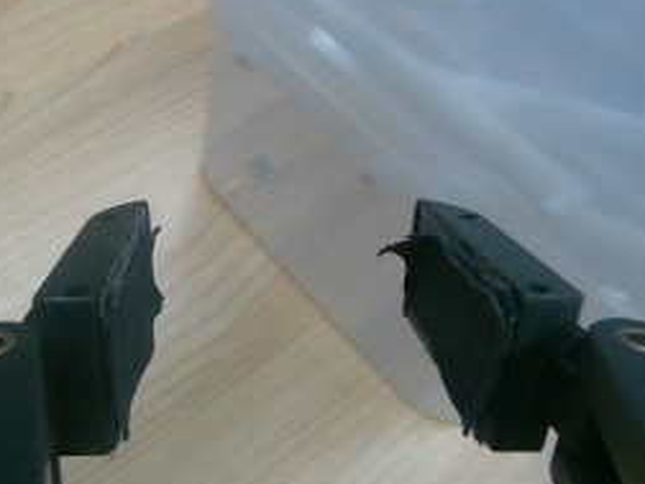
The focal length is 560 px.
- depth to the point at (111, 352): 7.6cm
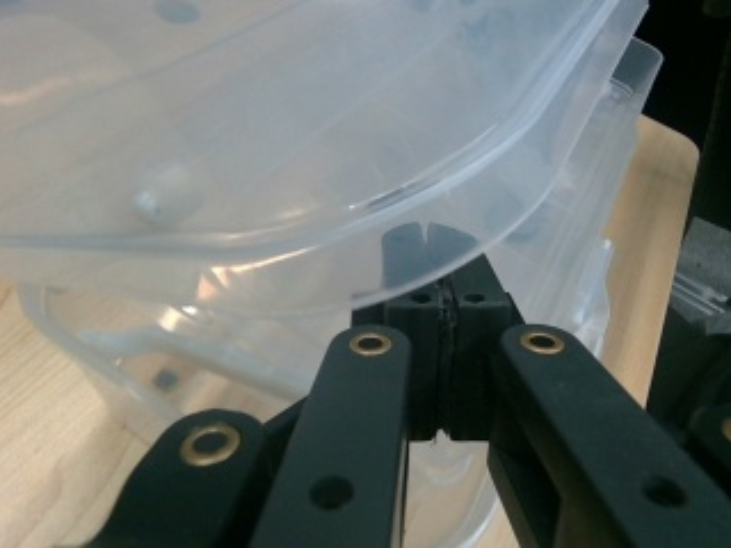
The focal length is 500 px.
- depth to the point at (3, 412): 24.8cm
